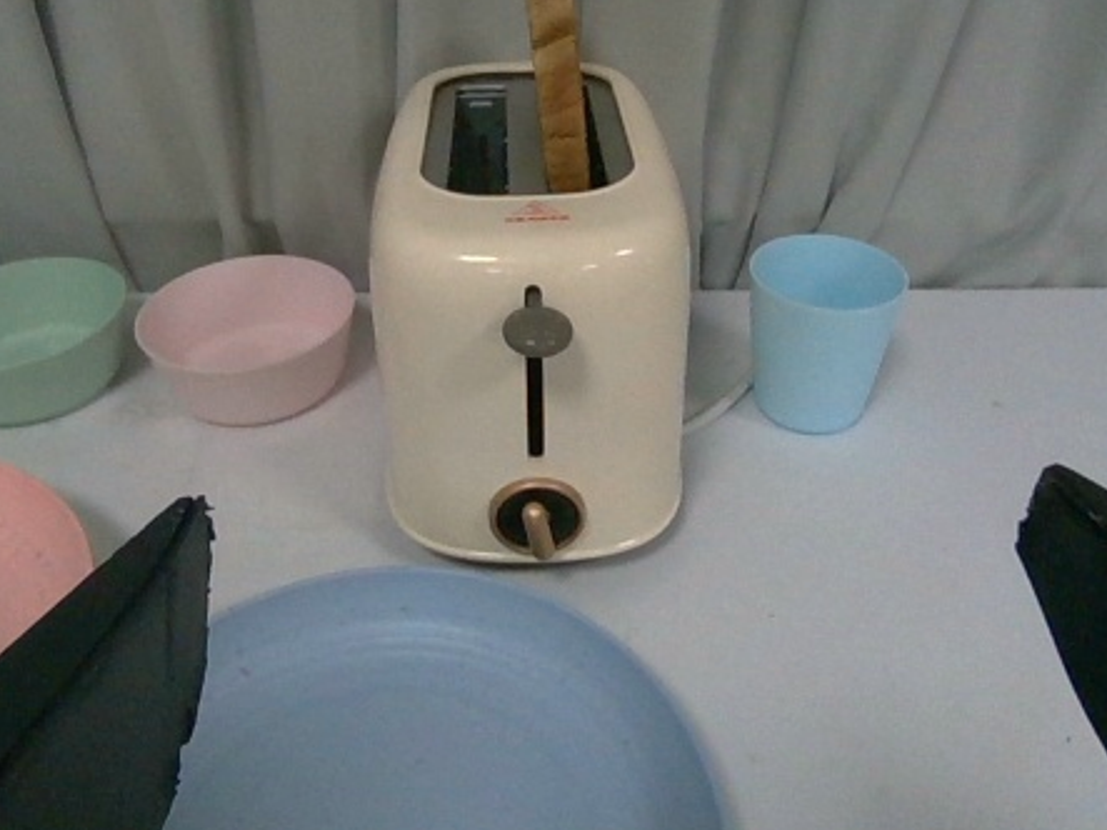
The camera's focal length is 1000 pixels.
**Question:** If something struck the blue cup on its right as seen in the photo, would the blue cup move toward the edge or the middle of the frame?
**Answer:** the middle

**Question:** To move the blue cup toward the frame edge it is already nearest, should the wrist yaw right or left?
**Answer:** left

